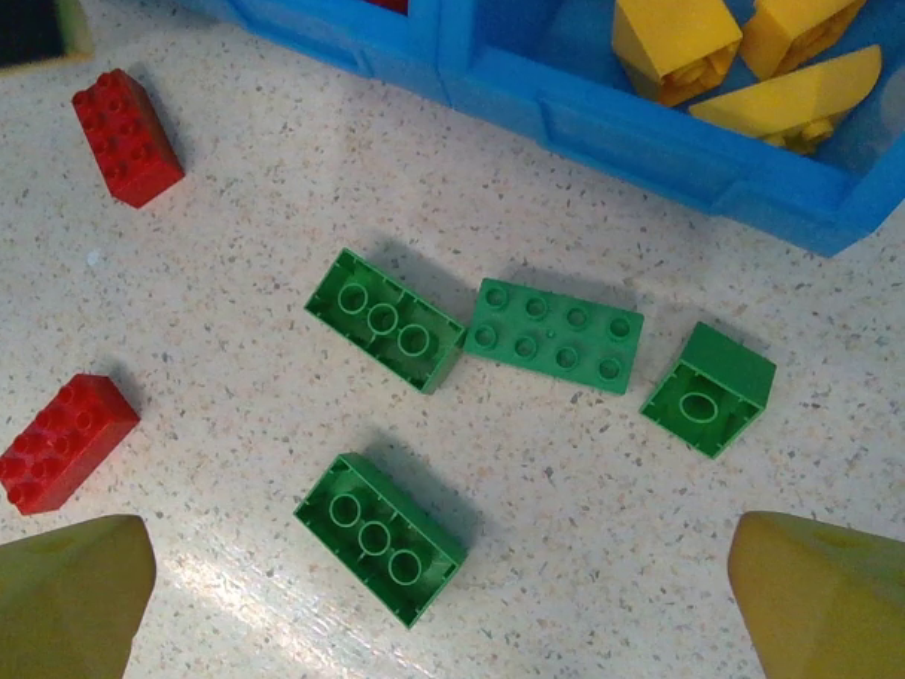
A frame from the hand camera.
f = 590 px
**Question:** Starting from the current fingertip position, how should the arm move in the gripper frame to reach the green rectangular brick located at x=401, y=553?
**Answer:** 1.3 centimetres left, 10.6 centimetres down, 9.5 centimetres forward

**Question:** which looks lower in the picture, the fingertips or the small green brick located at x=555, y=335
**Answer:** the fingertips

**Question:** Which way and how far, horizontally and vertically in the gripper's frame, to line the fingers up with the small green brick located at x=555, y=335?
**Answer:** 4.6 centimetres right, 3.0 centimetres down

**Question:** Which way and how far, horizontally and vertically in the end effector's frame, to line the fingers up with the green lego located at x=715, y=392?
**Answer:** 9.9 centimetres right, 3.9 centimetres down

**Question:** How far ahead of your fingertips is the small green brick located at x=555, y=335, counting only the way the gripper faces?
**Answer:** 13.2 centimetres

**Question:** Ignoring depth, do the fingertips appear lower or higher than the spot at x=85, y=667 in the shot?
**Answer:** higher

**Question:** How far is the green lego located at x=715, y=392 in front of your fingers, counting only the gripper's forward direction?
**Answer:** 10.6 centimetres

